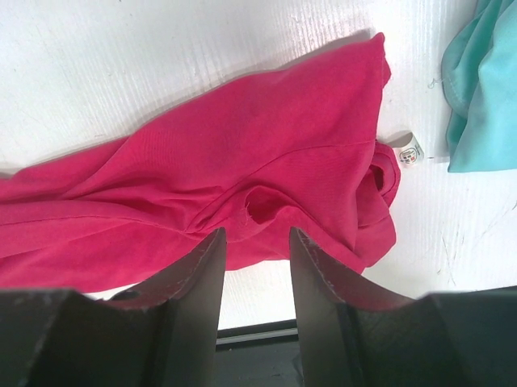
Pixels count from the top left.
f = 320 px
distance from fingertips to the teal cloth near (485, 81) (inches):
7.6
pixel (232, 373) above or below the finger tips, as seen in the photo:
below
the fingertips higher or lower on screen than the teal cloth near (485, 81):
lower
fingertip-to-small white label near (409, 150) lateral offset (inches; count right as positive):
5.1
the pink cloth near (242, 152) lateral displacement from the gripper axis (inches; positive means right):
-0.5
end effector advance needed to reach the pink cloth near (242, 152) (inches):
4.0
